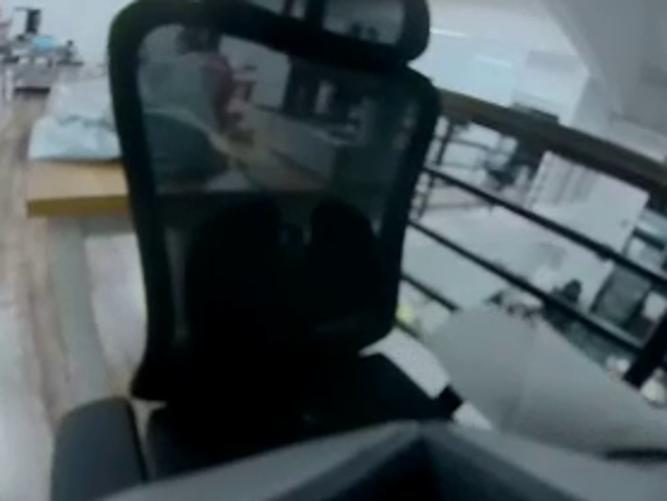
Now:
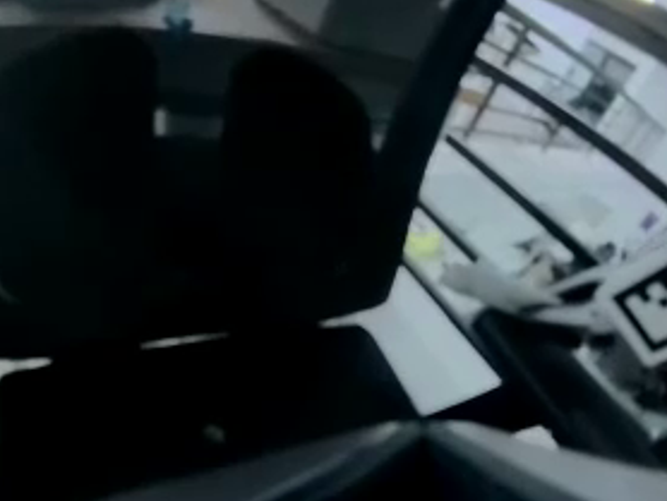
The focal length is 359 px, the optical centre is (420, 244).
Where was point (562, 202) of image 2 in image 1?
[517, 254]
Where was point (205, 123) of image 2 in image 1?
[299, 240]
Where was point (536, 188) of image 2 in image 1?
[490, 247]
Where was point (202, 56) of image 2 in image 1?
[297, 209]
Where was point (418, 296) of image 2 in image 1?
[411, 342]
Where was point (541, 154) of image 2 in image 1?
[488, 216]
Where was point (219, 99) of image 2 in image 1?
[305, 228]
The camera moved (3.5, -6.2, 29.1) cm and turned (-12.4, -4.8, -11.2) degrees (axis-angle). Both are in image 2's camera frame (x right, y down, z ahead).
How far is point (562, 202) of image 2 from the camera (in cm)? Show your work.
Match in image 1: (517, 254)
Lens distortion: small
Corrected for the turn = (517, 254) rotated by (12.4, 4.8, 11.2) degrees = (555, 198)
Parallax in x = 555 − 562 = -7 px, too small to triangulate
Depth by eye ≈ 345.1 cm
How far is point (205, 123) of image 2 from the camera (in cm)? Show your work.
Match in image 1: (299, 240)
Lens distortion: too large to triangulate
Depth by eye ≈ 23.3 cm
